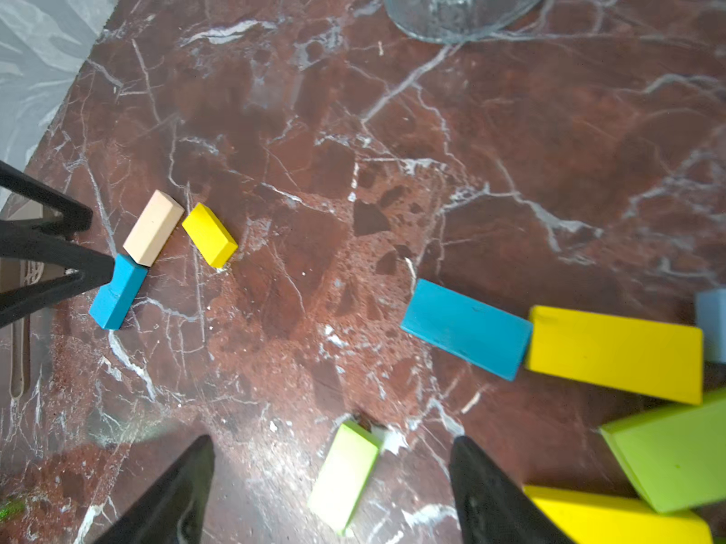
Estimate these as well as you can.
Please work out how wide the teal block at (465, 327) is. Approximately 1.2 inches
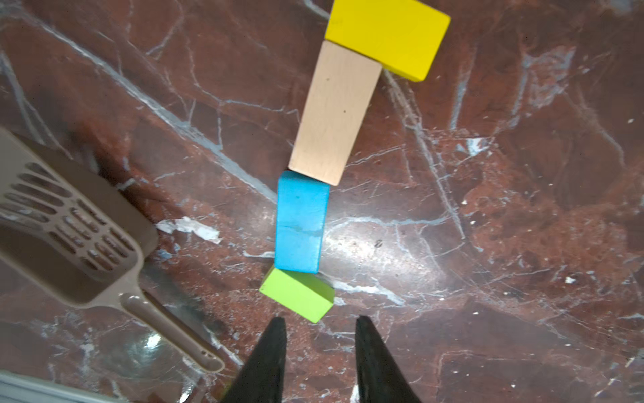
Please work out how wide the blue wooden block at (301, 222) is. Approximately 1.2 inches
